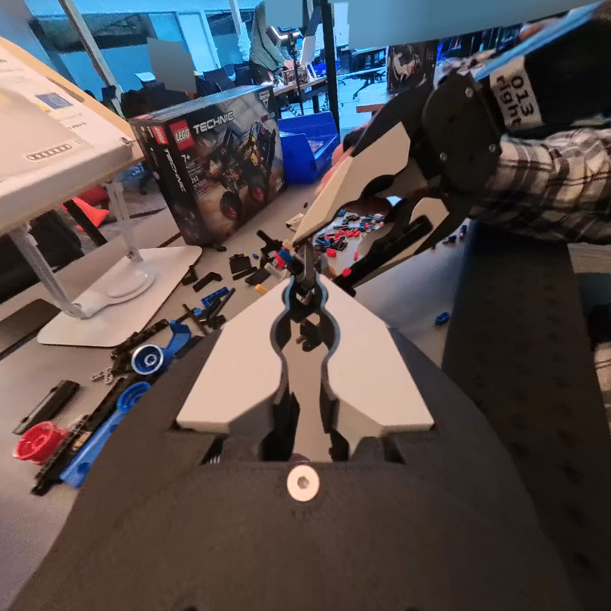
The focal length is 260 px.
The distance of pixel <198, 167> from the lego box at pixel <214, 172> is about 3.4 cm.
Between the blue bin at pixel <307, 145> and the white stand at pixel <109, 297>, the one closer to the camera is the white stand.
From the lens, the grey table at pixel <402, 308> is about 28.6 cm away.
Between pixel <198, 167> and the dark mat at pixel <512, 330>, the lens is nearest to the dark mat at pixel <512, 330>.
Checking the lego box at pixel <214, 172> against pixel <22, 572>, the farther from the camera turns out to be the lego box at pixel <214, 172>.
The estimated depth of pixel <500, 73> from the camera is 15.4 cm.
Pixel <252, 399> is at a depth of 6.9 cm.
